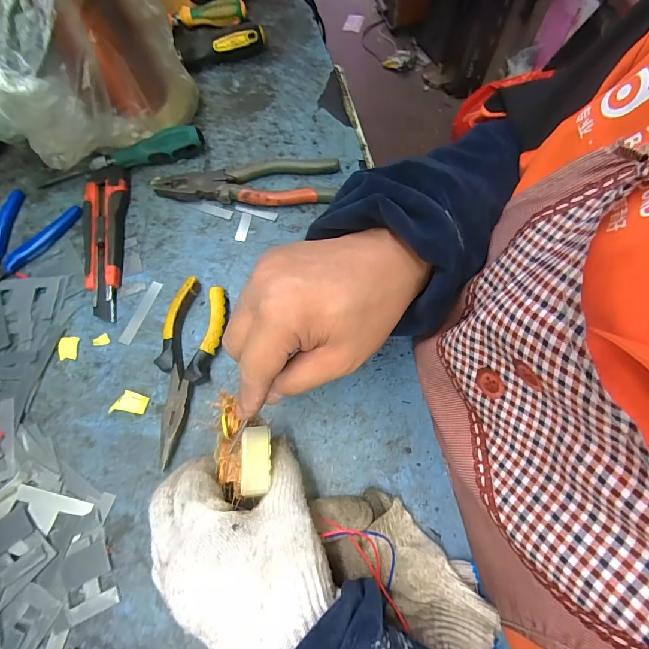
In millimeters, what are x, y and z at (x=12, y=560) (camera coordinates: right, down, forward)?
(-225, 170, 268)

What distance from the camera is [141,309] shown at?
35.2cm

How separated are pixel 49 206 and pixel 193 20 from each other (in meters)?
0.334

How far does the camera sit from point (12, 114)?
11.38 inches

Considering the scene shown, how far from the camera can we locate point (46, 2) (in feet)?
0.893

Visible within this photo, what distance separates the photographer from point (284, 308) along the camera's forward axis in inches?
7.83

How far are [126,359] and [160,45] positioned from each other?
32.2 cm

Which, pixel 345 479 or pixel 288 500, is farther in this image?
pixel 345 479

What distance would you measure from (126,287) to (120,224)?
70mm

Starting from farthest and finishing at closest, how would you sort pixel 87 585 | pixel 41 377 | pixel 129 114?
pixel 129 114 → pixel 41 377 → pixel 87 585

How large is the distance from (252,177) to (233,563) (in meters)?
0.357

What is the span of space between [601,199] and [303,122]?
36.0cm

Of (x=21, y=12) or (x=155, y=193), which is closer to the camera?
(x=21, y=12)

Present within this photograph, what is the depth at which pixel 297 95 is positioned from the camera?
46.4cm

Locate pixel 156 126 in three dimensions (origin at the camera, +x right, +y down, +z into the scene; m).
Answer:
(-0.185, -0.219, 0.409)

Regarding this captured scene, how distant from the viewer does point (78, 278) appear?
36.9 cm

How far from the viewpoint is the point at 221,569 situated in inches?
7.85

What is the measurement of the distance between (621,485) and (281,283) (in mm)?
172

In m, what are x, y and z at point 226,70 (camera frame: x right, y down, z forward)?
(-0.129, -0.333, 0.487)

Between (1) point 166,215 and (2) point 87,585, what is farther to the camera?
(1) point 166,215

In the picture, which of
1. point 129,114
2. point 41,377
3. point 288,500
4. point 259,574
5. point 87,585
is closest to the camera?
point 259,574

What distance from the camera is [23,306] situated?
0.351 metres

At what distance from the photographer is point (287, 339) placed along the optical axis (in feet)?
0.673
